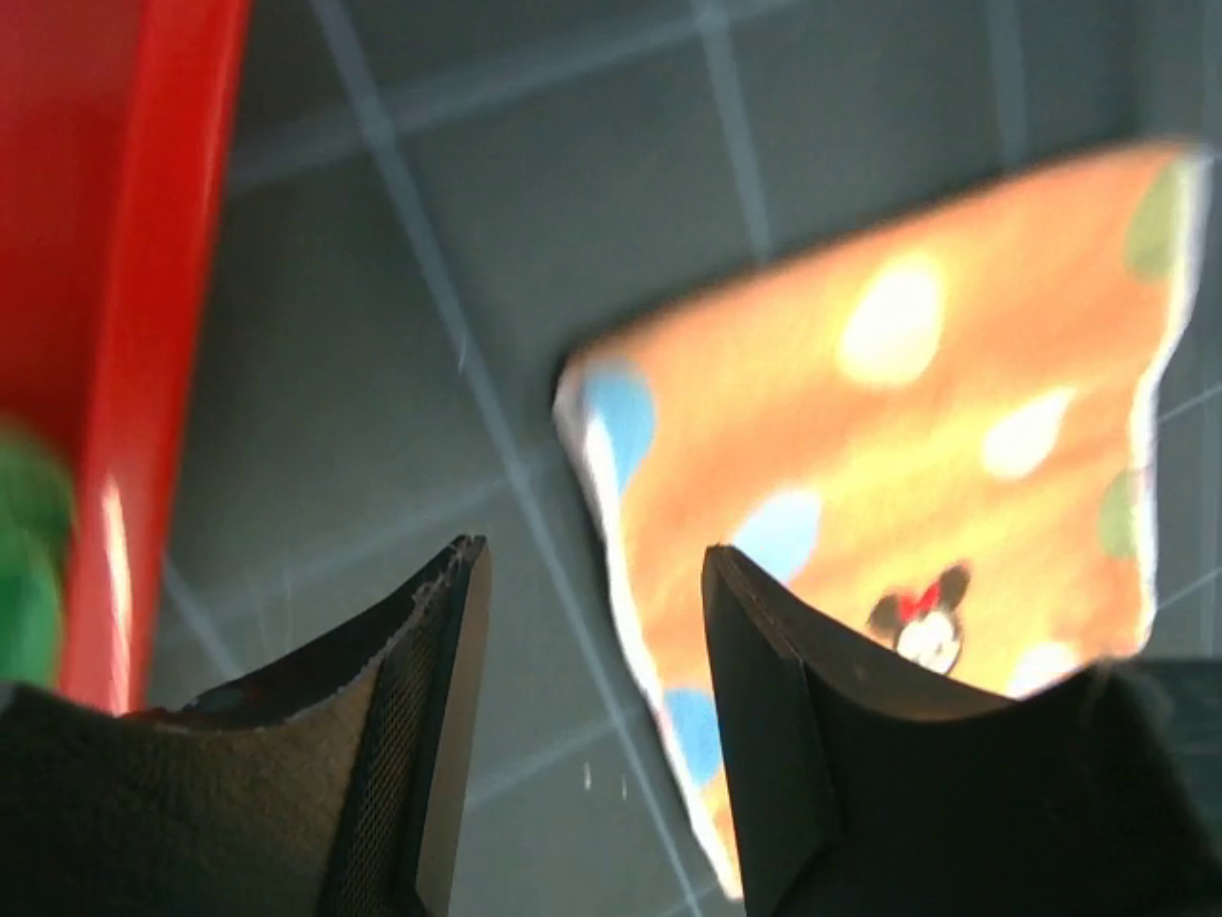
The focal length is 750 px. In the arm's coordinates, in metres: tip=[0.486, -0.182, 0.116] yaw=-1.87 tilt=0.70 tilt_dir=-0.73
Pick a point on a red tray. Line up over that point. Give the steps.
Red tray: at (117, 86)
Going straight down, the gripper lands at: (496, 448)
Error right in the image ≈ -0.090 m
Error up in the image ≈ 0.097 m
Image right, in the arm's axes = (cos(yaw), sin(yaw)) = (cos(-1.87), sin(-1.87)) = (-0.295, -0.956)
Image up, in the arm's axes = (-sin(yaw), cos(yaw)) = (0.956, -0.295)
Move = error right × image right + error up × image up = -0.090 × (-0.295, -0.956) + 0.097 × (0.956, -0.295) = (0.119, 0.057) m
New position = tip + move = (0.486, -0.182) + (0.119, 0.057) = (0.605, -0.125) m
Length of the move = √(0.119² + 0.057²) = 0.132 m
Already lined up (within 0.02 m)? 0.132 ≥ 0.02, so no
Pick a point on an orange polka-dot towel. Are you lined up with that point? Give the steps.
Orange polka-dot towel: at (905, 415)
Going straight down, the gripper lands at: (496, 448)
Error right in the image ≈ 0.152 m
Error up in the image ≈ 0.004 m
Image right, in the arm's axes = (cos(yaw), sin(yaw)) = (cos(-1.87), sin(-1.87)) = (-0.295, -0.956)
Image up, in the arm's axes = (-sin(yaw), cos(yaw)) = (0.956, -0.295)
Move = error right × image right + error up × image up = 0.152 × (-0.295, -0.956) + 0.004 × (0.956, -0.295) = (-0.041, -0.146) m
New position = tip + move = (0.486, -0.182) + (-0.041, -0.146) = (0.445, -0.328) m
Length of the move = √((-0.041)² + (-0.146)²) = 0.152 m
Lined up (within 0.02 m)? 0.152 ≥ 0.02, so no
